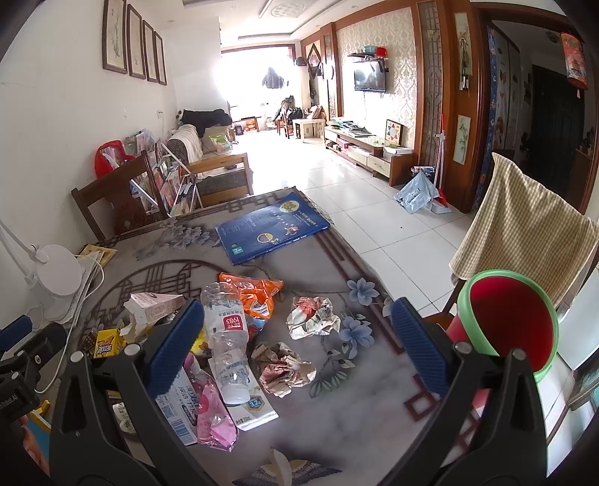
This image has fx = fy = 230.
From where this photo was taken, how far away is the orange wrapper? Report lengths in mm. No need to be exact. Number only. 343
